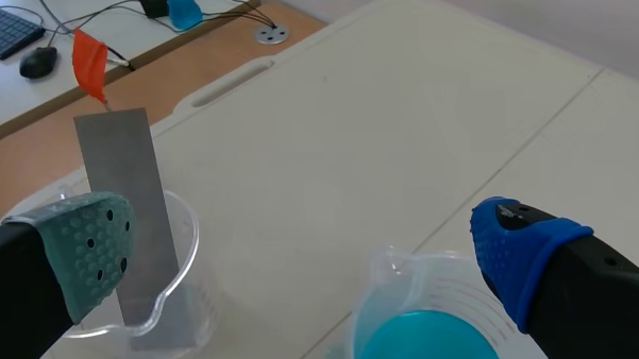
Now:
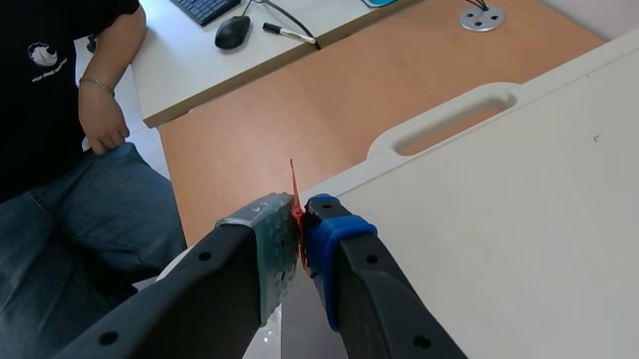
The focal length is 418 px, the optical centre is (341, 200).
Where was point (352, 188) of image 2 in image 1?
[161, 132]
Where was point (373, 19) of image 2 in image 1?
[181, 42]
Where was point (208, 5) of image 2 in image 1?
[6, 40]
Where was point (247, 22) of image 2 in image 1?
[54, 52]
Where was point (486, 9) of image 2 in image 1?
[275, 27]
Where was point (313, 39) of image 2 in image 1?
[126, 62]
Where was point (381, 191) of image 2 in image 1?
[184, 131]
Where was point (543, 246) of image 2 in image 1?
[297, 142]
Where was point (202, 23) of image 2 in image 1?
[1, 57]
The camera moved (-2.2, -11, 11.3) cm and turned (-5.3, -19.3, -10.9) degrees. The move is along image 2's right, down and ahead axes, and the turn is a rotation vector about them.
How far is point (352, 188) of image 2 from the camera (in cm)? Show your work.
Match in image 1: (161, 132)
Lens distortion: small
Corrected for the turn = (161, 132) rotated by (5.3, 19.3, 10.9) degrees = (327, 80)
Shift in y = 80 - 188 = -108 px
Pixels from centre = 80 - 200 = -120 px
Depth = (focal length · move down - pixels from centre · move ahead) / shift = (418 · (-11) - (-120) · 11.3) / (-108) = (-4598 - (-1356)) / (-108) = -3242 / (-108) = 30.0 cm
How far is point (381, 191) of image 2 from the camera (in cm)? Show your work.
Match in image 1: (184, 131)
Lens distortion: small
Corrected for the turn = (184, 131) rotated by (5.3, 19.3, 10.9) degrees = (348, 81)
Shift in y = 81 - 191 = -110 px
Pixels from centre = 81 - 200 = -119 px
Depth = (focal length · move down - pixels from centre · move ahead) / shift = (418 · (-11) - (-119) · 11.3) / (-110) = (-4598 - (-1344.7)) / (-110) = -3253.3 / (-110) = 29.6 cm
